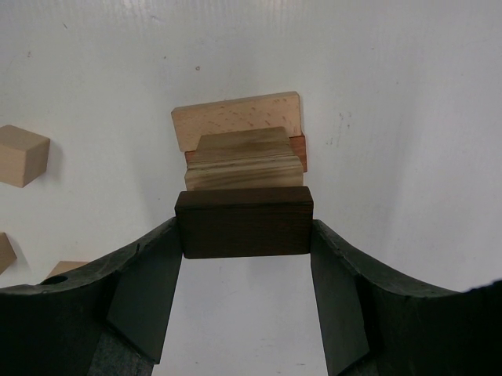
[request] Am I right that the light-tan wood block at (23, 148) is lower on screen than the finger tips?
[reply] No.
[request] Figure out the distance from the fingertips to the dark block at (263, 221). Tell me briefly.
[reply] About 1.5 centimetres straight-line.
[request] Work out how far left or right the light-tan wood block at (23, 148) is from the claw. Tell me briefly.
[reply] About 15.4 centimetres to the left.
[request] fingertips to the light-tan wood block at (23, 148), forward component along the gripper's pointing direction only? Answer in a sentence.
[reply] The light-tan wood block at (23, 148) is 7.0 centimetres ahead.
